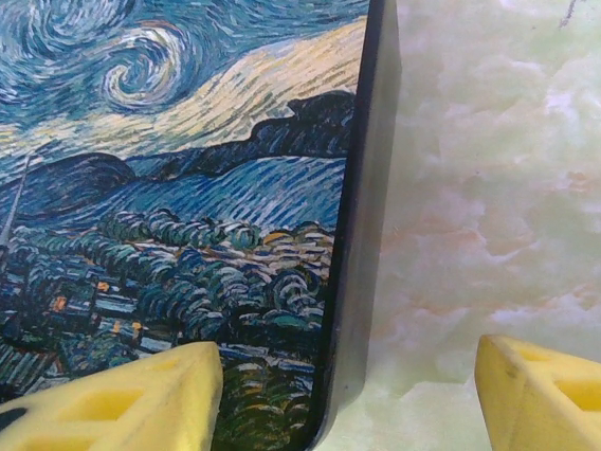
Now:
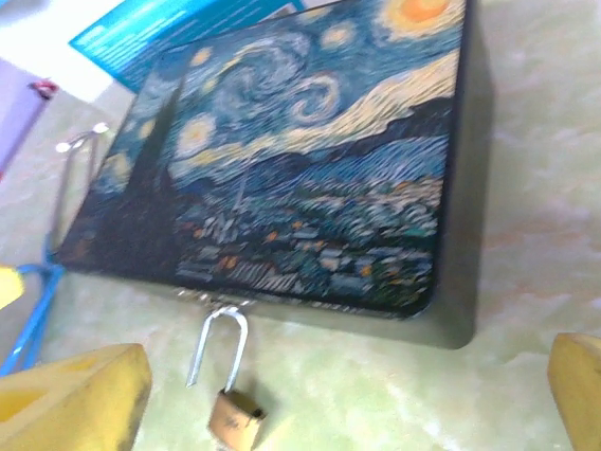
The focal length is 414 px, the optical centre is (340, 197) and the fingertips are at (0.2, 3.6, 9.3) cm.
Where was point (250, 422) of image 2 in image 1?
out of view
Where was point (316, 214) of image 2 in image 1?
[135, 271]
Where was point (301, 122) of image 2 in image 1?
[118, 103]
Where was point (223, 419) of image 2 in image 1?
out of view
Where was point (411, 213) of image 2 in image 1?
[285, 287]
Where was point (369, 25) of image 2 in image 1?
out of view
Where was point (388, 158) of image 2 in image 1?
[254, 186]
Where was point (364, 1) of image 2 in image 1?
out of view
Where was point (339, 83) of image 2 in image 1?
[182, 44]
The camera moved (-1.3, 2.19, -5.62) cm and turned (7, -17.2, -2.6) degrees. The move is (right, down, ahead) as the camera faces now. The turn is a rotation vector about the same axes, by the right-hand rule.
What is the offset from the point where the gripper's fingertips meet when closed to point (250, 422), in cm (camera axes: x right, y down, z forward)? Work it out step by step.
In image 1: out of view, so can't triangulate
Estimated depth ≈ 22.5 cm
Right of the camera ≈ -4.9 cm
Down from the camera ≈ 12.4 cm
Offset = (right, down, depth) - fingertips = (-4.9, 12.4, 22.5) - (0.2, 3.6, 9.3) = (-5.1, 8.8, 13.2) cm
Between the fingers? no
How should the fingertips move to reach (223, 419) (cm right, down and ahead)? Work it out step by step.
In image 1: out of view, so can't triangulate
Estimated depth ≈ 23.0 cm
Right of the camera ≈ -6.6 cm
Down from the camera ≈ 12.5 cm
Offset = (right, down, depth) - fingertips = (-6.6, 12.5, 23.0) - (0.2, 3.6, 9.3) = (-6.8, 8.9, 13.7) cm
Between the fingers? no
